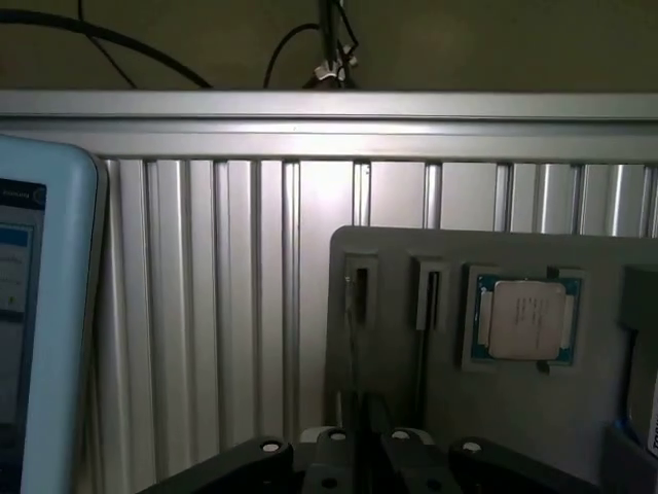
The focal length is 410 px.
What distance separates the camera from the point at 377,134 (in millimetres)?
222

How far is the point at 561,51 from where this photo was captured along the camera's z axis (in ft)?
3.312

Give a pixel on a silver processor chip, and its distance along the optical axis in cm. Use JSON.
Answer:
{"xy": [525, 320], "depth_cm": 20.9}

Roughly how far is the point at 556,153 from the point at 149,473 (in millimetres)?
301

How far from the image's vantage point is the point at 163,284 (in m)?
0.232

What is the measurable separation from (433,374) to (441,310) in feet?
0.130

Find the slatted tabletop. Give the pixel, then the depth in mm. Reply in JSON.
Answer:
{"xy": [247, 308], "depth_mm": 233}

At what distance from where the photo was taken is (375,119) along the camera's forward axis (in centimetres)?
22.1

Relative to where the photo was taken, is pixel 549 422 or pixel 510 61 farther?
pixel 510 61

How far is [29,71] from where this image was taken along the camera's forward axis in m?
1.035

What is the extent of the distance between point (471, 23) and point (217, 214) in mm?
1048

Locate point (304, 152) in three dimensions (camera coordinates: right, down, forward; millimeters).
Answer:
(-13, -54, 223)

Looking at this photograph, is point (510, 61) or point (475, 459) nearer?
point (475, 459)

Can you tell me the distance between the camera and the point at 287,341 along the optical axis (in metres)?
0.236

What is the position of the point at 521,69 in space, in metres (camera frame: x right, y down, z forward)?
(0.490, -0.461, 1.015)

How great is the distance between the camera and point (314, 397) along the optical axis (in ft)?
0.774

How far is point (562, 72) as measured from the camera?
101.2cm

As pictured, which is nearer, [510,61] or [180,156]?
[180,156]

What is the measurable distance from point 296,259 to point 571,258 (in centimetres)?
15.2
